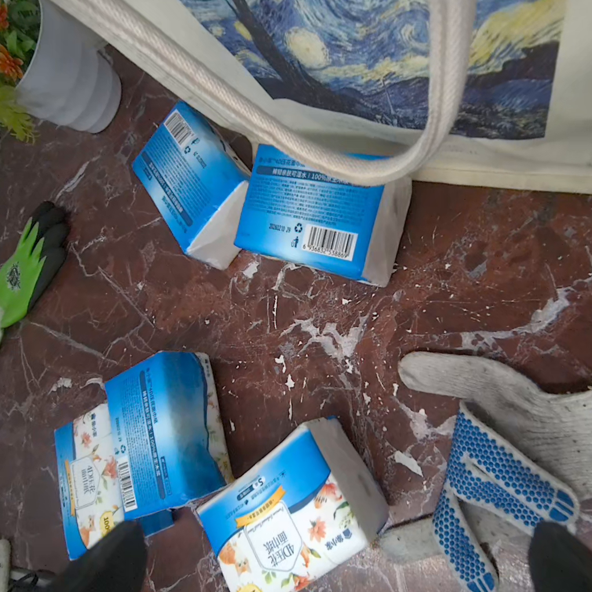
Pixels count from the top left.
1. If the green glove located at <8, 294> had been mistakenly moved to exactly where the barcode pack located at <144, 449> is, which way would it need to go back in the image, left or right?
Left
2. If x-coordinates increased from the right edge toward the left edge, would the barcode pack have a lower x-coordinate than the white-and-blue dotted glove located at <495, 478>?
No
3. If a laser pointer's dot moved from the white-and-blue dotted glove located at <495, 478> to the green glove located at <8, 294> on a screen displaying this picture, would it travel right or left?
Left
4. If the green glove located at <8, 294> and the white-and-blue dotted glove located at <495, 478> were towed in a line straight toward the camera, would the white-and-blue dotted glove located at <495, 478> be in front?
Yes
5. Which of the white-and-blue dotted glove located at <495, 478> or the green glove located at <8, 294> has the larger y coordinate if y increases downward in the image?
The white-and-blue dotted glove
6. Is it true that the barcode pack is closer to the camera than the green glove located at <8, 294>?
Yes
